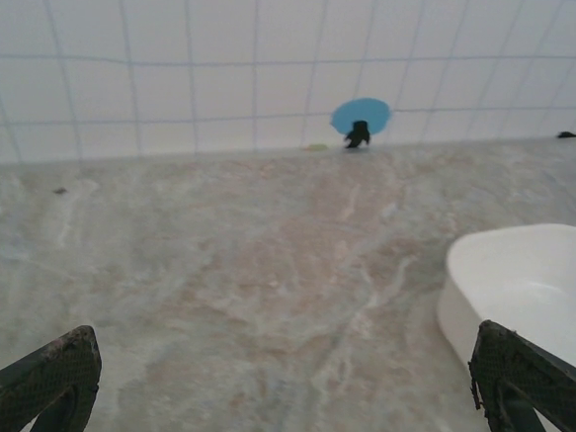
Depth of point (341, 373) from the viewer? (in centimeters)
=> 28.4 centimeters
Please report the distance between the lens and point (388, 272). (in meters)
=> 0.365 meters
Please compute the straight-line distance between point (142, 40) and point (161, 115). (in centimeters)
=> 9.2 centimeters
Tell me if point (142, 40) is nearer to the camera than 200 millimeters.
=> nope
